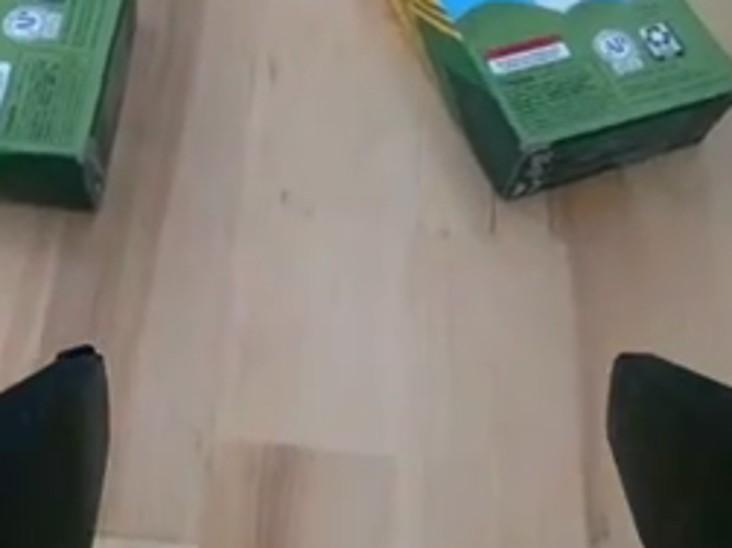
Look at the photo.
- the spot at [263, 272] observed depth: 25 centimeters.
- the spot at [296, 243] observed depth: 26 centimeters.
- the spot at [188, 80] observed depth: 28 centimeters.
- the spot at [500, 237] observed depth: 27 centimeters.
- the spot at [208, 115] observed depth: 27 centimeters.
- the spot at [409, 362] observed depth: 25 centimeters.
